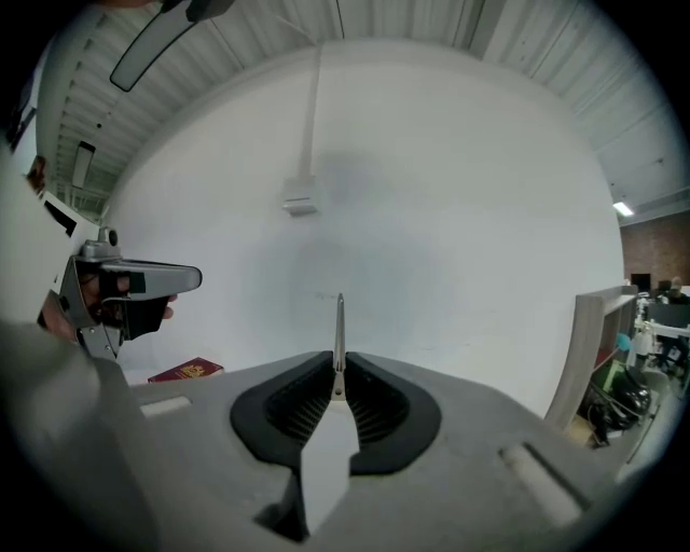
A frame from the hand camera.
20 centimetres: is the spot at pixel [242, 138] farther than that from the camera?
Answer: yes
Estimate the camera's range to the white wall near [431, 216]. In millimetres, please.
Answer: 368 millimetres
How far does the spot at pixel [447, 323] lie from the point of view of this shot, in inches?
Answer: 14.0 inches
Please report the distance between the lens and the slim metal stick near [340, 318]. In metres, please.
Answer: 0.392 metres
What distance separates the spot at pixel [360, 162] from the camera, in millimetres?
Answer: 395 millimetres
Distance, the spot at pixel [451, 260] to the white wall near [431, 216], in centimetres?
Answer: 12.1 centimetres
